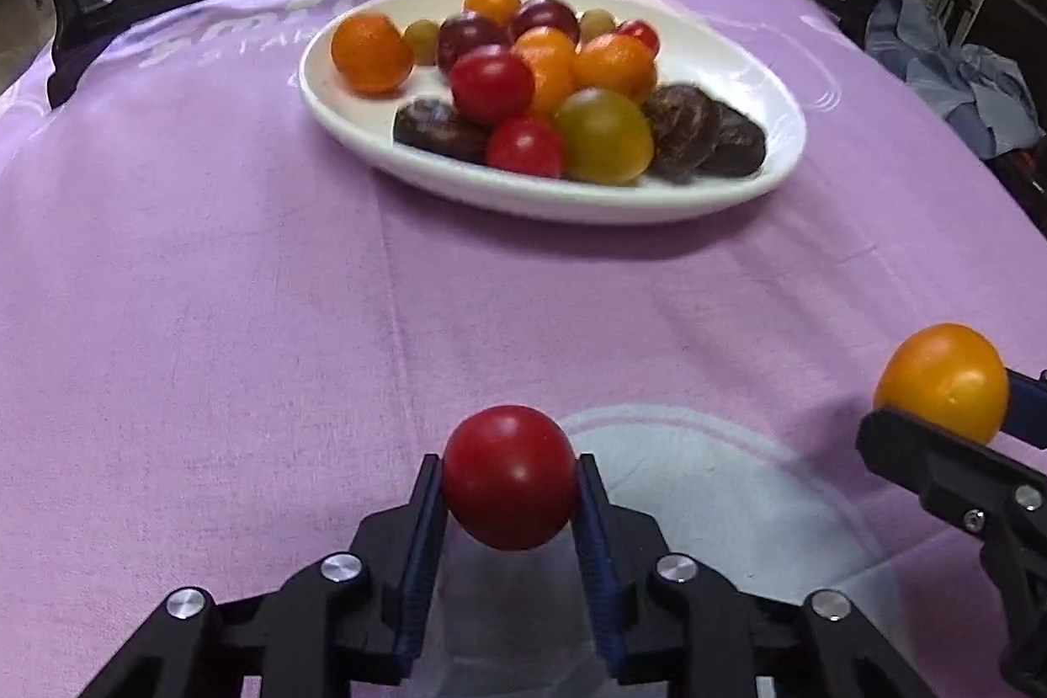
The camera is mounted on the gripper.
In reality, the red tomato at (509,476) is 0.030 metres wide.
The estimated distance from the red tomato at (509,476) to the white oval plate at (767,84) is 0.264 metres.
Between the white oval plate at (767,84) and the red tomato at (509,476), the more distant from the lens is the white oval plate.
